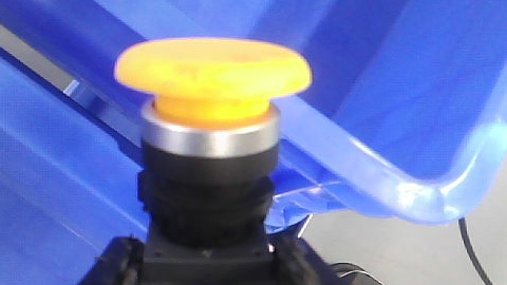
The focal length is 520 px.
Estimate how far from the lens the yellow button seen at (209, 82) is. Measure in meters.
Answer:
It's 0.096m away.
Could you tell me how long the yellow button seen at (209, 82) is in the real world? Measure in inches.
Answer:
I'd put the yellow button seen at (209, 82) at 1.5in.
